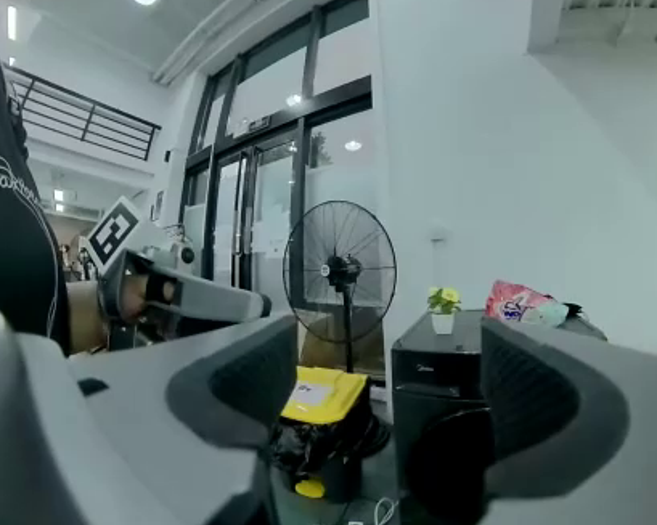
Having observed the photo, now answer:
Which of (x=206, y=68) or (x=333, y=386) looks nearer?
(x=333, y=386)

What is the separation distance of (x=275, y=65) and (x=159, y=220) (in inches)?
114.52

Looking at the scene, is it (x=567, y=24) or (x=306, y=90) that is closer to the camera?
(x=567, y=24)

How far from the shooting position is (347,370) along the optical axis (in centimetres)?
142.5

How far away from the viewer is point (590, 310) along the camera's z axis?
0.847 metres

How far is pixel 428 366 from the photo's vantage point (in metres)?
0.635

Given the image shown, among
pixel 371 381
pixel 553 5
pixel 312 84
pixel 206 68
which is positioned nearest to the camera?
pixel 553 5

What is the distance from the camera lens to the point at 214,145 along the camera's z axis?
318.8cm

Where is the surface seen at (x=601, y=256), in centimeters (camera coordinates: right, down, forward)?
(139.7, 6.5, 79.2)

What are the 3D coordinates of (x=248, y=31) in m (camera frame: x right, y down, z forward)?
(-1.458, -3.365, 2.668)

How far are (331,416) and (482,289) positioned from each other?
38.58 inches

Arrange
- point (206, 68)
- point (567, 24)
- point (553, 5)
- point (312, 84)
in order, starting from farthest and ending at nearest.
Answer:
point (206, 68)
point (312, 84)
point (567, 24)
point (553, 5)

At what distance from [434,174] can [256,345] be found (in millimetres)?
1505

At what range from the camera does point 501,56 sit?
3.110 ft

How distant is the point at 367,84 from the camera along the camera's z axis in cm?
177.7

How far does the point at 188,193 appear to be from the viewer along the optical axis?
12.186 feet

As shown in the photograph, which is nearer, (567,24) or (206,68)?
(567,24)

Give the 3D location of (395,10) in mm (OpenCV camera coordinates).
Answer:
(487, -2213, 1358)

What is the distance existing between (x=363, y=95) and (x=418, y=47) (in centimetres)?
65.3

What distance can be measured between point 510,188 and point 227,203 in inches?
118.82

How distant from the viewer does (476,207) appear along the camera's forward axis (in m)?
1.179

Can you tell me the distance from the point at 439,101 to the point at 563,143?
84.3 cm

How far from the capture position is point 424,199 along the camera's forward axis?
1354 millimetres
